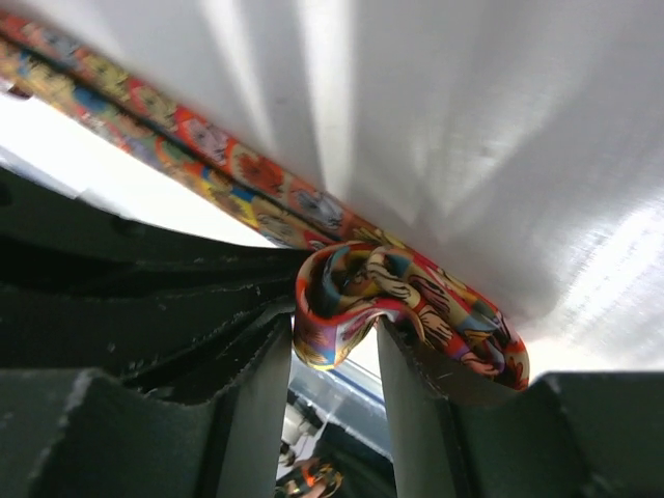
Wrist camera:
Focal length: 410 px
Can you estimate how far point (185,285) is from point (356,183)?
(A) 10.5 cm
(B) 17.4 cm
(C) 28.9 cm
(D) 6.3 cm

(D)

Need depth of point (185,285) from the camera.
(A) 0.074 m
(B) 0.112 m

(B)

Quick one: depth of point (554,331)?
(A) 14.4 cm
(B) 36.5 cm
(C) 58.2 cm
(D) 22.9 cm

(A)

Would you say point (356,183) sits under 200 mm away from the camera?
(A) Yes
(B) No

(A)

